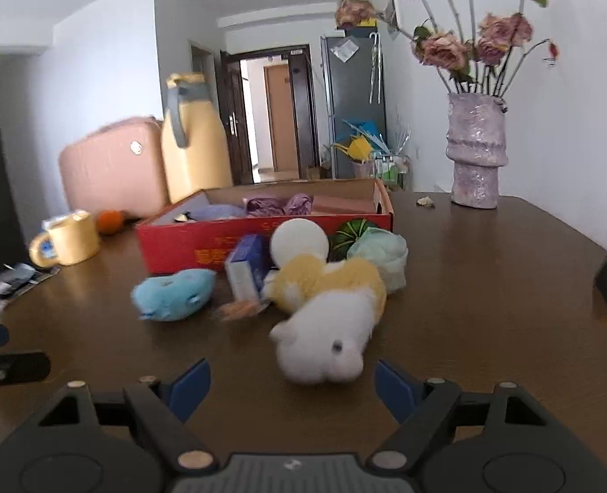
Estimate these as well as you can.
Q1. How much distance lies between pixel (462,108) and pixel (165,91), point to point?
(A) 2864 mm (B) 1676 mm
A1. (A)

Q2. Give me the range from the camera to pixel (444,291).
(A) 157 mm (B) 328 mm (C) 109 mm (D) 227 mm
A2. (B)

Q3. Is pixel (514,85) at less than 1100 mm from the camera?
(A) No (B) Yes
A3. (B)

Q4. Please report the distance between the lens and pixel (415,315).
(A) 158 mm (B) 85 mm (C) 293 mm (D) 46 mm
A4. (C)

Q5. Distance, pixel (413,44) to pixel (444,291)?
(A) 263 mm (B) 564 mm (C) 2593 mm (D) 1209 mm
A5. (B)

